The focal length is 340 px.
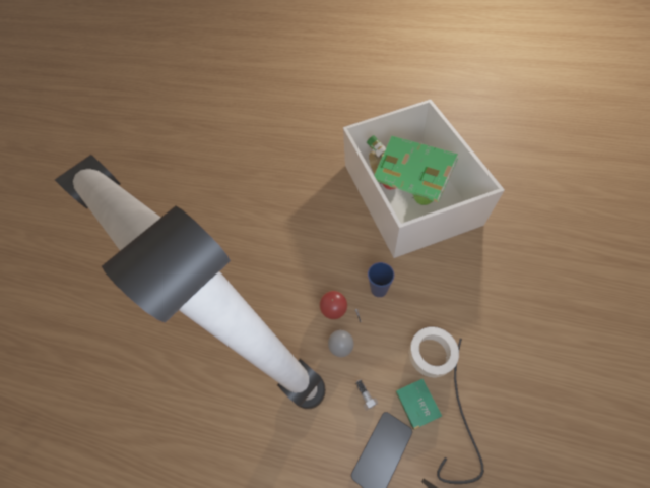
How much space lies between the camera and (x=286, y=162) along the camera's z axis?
4.076ft

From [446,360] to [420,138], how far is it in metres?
0.761

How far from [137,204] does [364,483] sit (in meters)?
0.736

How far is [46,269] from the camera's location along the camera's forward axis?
1.105 m

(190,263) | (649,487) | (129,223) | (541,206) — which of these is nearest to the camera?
(190,263)

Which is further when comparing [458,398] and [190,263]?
[458,398]

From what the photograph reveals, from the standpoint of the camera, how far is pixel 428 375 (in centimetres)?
83.5

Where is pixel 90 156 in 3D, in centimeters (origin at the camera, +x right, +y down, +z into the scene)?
(-40.7, -15.3, 59.0)

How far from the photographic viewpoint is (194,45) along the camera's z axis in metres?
1.685

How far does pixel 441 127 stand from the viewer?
1.068 meters

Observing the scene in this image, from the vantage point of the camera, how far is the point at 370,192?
3.340ft

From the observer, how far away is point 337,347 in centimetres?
83.8

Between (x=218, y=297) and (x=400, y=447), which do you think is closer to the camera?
(x=218, y=297)

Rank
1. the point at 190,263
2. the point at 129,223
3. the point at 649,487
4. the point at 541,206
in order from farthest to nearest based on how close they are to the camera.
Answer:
the point at 541,206 → the point at 649,487 → the point at 129,223 → the point at 190,263

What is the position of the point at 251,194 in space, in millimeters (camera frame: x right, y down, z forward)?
(-256, -171, 1182)

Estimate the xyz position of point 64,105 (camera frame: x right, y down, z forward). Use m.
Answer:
(-1.179, -0.627, 1.537)

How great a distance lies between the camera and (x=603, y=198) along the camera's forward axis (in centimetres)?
104.8

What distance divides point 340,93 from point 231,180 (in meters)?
0.594

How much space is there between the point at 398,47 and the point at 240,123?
796 millimetres

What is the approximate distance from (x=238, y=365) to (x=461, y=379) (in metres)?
0.569

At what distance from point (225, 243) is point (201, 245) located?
85.5 cm

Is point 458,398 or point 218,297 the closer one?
point 218,297

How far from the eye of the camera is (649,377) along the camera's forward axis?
800 millimetres
